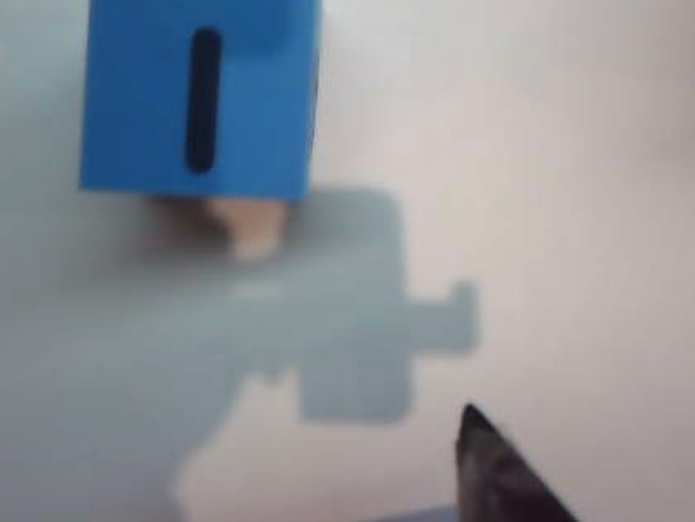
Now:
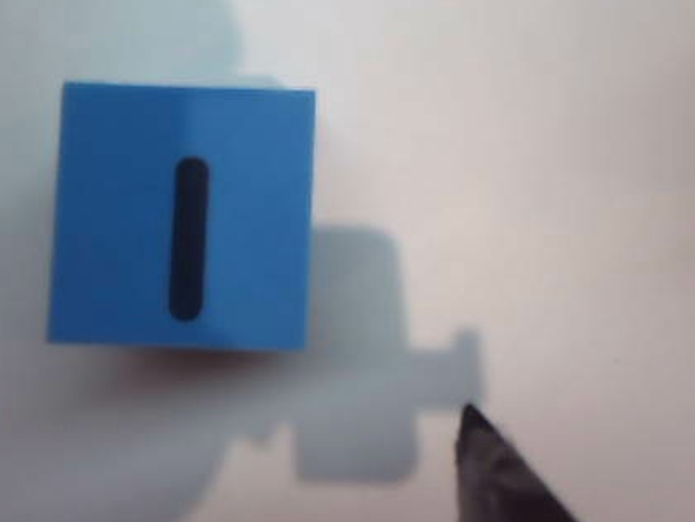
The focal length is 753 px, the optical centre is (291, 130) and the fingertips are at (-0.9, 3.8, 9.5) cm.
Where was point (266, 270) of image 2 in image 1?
[272, 128]
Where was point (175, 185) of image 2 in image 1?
[191, 53]
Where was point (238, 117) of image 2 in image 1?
out of view
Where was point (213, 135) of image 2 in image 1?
[226, 8]
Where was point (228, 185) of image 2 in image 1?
[239, 53]
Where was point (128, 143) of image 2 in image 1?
[150, 15]
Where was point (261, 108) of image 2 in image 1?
out of view
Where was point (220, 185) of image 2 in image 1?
[231, 52]
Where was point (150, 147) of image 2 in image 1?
[169, 18]
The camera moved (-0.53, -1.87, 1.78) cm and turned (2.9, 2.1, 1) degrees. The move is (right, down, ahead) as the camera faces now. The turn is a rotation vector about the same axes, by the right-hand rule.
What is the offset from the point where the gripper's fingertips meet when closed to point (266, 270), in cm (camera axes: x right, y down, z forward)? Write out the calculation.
In image 1: (272, 128)
Lens distortion: small
With the camera's turn undone = (272, 128) rotated by (-2.9, -2.1, -1) degrees = (245, 167)
Shift in y = 167 - 270 = -103 px
Pixels from centre = 167 - 130 = 37 px
Depth = (focal length · move down - pixels from centre · move ahead) / shift = (753 · (-1.87) - 37 · 1.78) / (-103) = (-1408.11 - 65.86) / (-103) = -1473.97 / (-103) = 14.3 cm
Right of the camera = (x - centre x) · depth / focal length = (266 - 291) · 14.3 / 753 = -0.5 cm
Down from the camera = (y - centre y) · depth / focal length = (270 - 130) · 14.3 / 753 = 2.7 cm
Offset = (right, down, depth) - fingertips = (-0.5, 2.7, 14.3) - (-0.9, 3.8, 9.5) = (0.4, -1.1, 4.8) cm
Would the fingertips close on that exact spot? no
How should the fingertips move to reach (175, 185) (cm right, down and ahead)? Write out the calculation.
In image 1: (191, 53)
Lens distortion: small
With the camera's turn undone = (191, 53) rotated by (-2.9, -2.1, -1) degrees = (162, 93)
Shift in y = 93 - 185 = -92 px
Pixels from centre = 93 - 130 = -37 px
Depth = (focal length · move down - pixels from centre · move ahead) / shift = (753 · (-1.87) - (-37) · 1.78) / (-92) = (-1408.11 - (-65.86)) / (-92) = -1342.25 / (-92) = 14.6 cm
Right of the camera = (x - centre x) · depth / focal length = (175 - 291) · 14.6 / 753 = -2.2 cm
Down from the camera = (y - centre y) · depth / focal length = (185 - 130) · 14.6 / 753 = 1.1 cm
Offset = (right, down, depth) - fingertips = (-2.2, 1.1, 14.6) - (-0.9, 3.8, 9.5) = (-1.3, -2.7, 5.1) cm
Would the fingertips close on that exact spot? no
